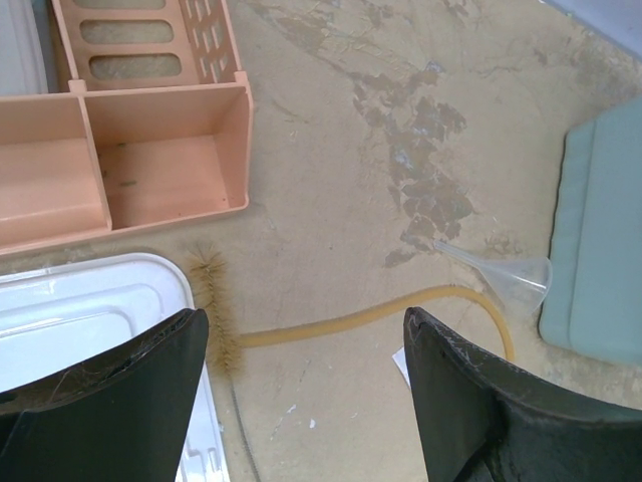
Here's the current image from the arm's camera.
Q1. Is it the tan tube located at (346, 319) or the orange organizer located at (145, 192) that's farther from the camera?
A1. tan tube

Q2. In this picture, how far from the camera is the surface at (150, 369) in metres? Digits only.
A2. 0.099

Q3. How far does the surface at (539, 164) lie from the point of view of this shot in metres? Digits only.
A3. 0.463

